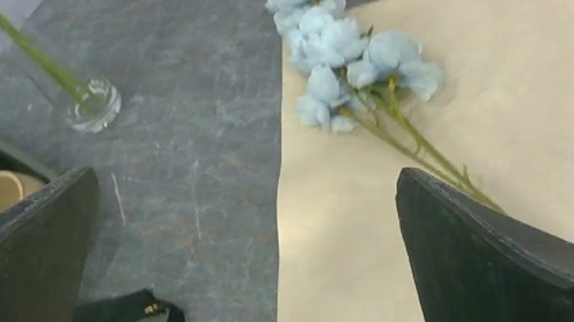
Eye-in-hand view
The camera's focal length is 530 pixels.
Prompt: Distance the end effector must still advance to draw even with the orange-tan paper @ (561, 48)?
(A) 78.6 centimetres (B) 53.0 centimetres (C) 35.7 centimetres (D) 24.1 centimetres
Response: D

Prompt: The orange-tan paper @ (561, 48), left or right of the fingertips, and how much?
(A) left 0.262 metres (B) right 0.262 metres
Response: B

